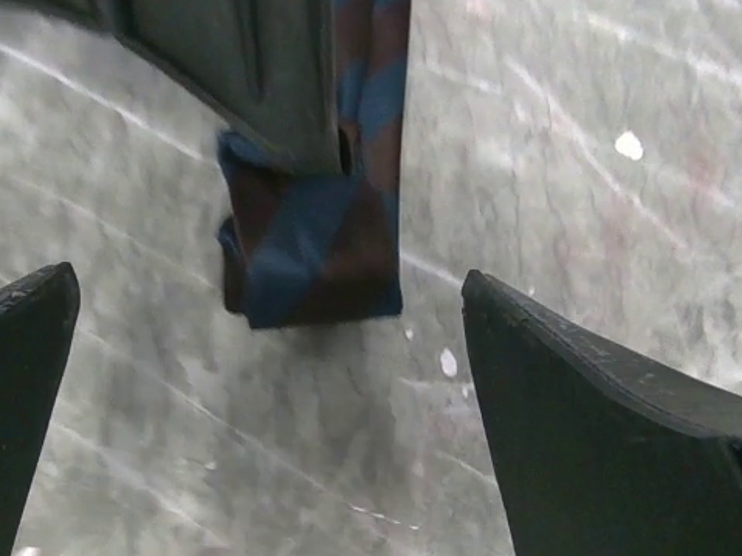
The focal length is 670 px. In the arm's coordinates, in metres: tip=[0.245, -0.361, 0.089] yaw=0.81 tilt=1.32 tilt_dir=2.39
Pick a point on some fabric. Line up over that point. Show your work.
Fabric: at (309, 233)
Where the gripper would land: (289, 359)
Offset right in the picture ≈ 0.008 m
Offset up in the picture ≈ 0.028 m
Picture right, in the arm's axes = (cos(yaw), sin(yaw)) = (cos(0.81), sin(0.81)) = (0.689, 0.724)
Picture up, in the arm's axes = (-sin(yaw), cos(yaw)) = (-0.724, 0.689)
Move = offset right · picture right + offset up · picture up = 0.008 · (0.689, 0.724) + 0.028 · (-0.724, 0.689) = (-0.015, 0.025) m
Target = tip + move = (0.245, -0.361) + (-0.015, 0.025) = (0.230, -0.336) m
Distance to move = √((-0.015)² + 0.025²) = 0.029 m
Lined up before the move (within 0.02 m)? 0.029 ≥ 0.02, so no
